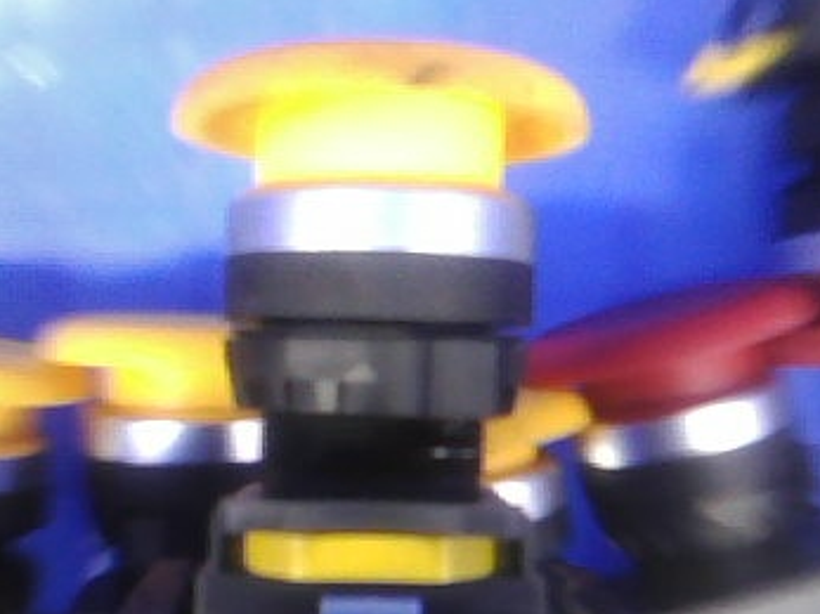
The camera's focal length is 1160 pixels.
End to end, the yellow round cap at (440, 114) spans about four centimetres.
The breadth of the yellow round cap at (440, 114) is about one centimetre.
Seen from the camera, the yellow round cap at (440, 114) lies at a depth of ten centimetres.
